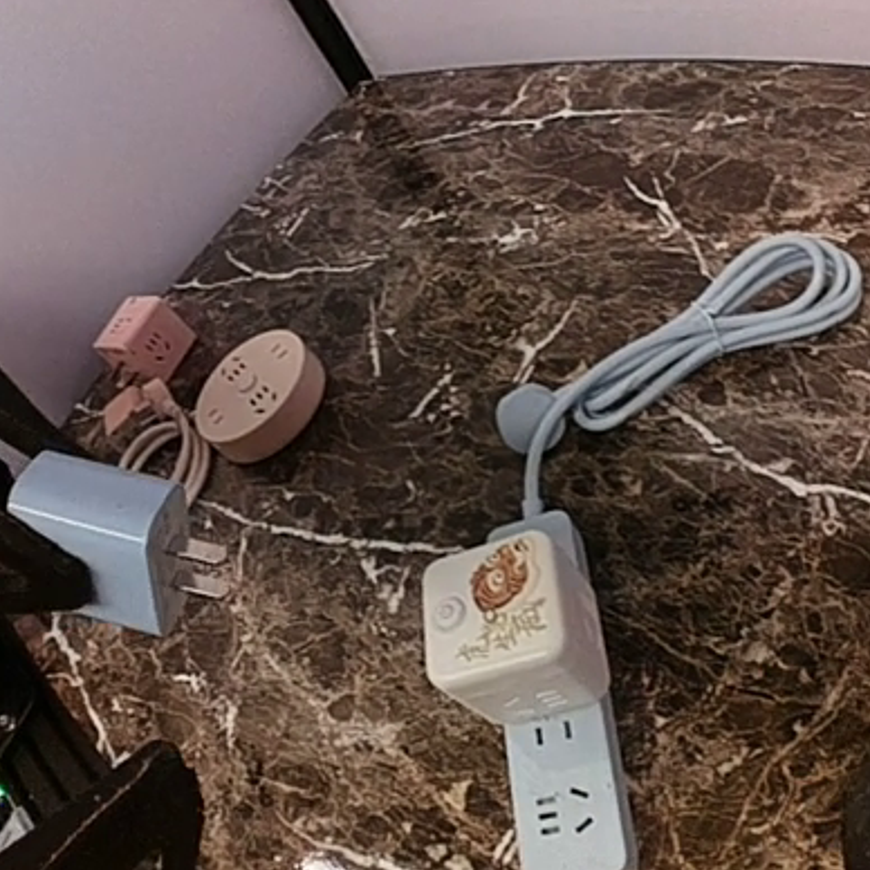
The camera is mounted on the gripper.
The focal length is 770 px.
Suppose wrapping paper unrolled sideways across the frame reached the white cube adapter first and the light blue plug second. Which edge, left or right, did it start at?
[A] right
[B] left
A

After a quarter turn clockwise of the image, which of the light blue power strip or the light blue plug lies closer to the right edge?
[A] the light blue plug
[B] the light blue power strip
A

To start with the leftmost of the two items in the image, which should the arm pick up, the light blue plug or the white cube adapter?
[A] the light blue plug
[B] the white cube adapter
A

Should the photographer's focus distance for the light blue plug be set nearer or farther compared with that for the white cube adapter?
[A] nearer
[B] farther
A

